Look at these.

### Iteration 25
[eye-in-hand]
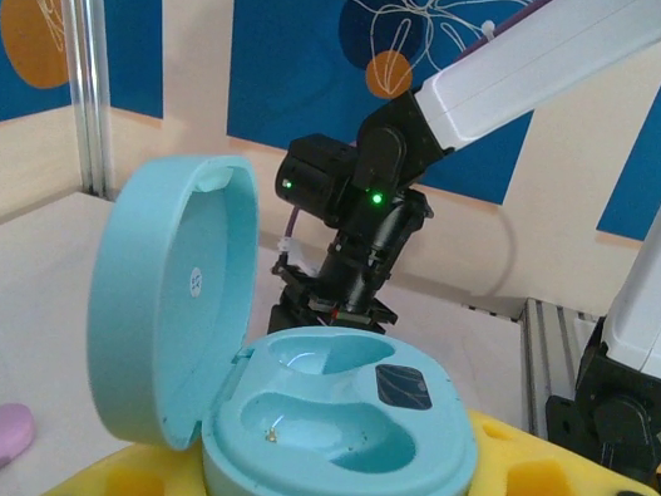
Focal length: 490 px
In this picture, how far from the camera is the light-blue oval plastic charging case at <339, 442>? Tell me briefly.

It's 7.2 centimetres away.

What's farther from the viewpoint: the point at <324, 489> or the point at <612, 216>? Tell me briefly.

The point at <612, 216>, by depth.

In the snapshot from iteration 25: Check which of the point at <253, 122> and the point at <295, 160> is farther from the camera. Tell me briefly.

The point at <253, 122> is further away.


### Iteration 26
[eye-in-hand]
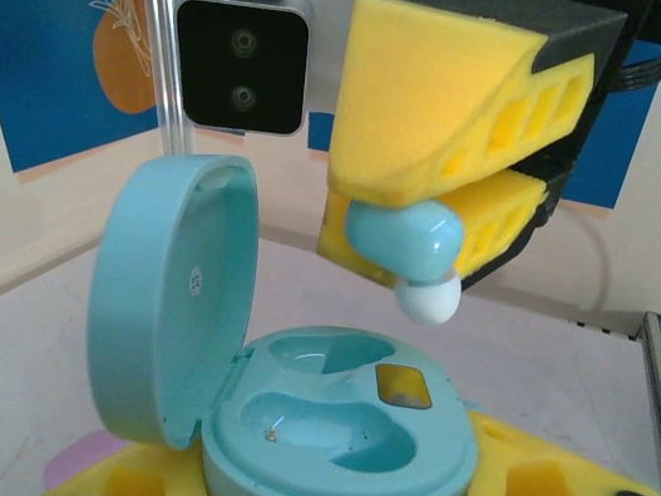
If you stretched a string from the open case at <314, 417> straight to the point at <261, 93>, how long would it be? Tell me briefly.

Around 11.9 centimetres, point to point.

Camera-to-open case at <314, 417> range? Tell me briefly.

7.3 centimetres from the camera.

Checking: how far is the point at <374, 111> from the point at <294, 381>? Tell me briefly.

About 4.6 centimetres.

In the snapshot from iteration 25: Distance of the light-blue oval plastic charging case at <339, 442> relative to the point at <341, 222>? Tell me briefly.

It comes to 38.3 centimetres.


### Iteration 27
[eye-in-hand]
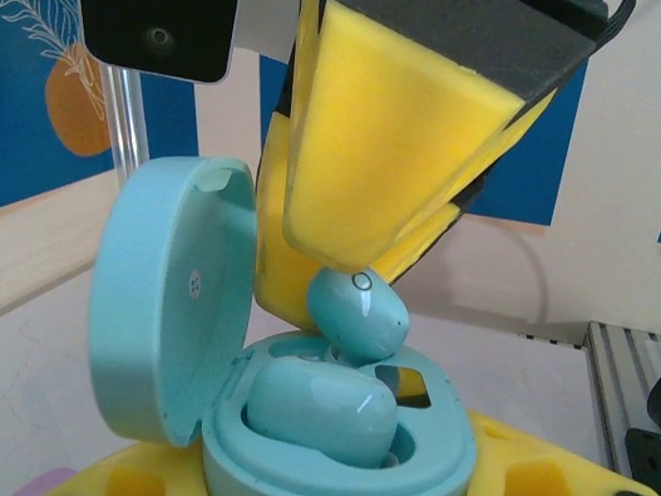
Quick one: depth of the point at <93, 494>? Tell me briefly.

6.3 centimetres.

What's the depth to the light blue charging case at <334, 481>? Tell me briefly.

Approximately 5.5 centimetres.

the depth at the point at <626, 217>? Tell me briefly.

Around 60.0 centimetres.

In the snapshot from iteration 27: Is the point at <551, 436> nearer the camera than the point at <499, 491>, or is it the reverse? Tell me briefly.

the point at <499, 491>


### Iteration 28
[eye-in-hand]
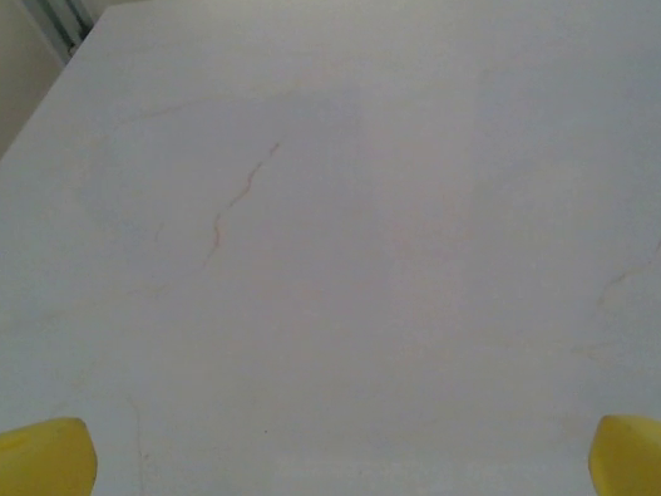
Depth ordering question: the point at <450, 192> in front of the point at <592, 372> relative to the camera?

No.

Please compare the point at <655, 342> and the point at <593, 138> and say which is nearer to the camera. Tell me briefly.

The point at <655, 342> is nearer the lens.

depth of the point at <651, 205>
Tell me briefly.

Close to 22.0 centimetres.

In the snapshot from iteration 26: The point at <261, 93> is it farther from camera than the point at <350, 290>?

No.

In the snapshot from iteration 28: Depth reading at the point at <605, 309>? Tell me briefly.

Looks like 19.4 centimetres.

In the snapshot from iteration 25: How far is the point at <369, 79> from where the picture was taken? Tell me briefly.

It's roughly 66.1 centimetres from the lens.

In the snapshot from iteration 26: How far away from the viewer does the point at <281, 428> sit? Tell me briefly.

Depth: 7.1 centimetres.

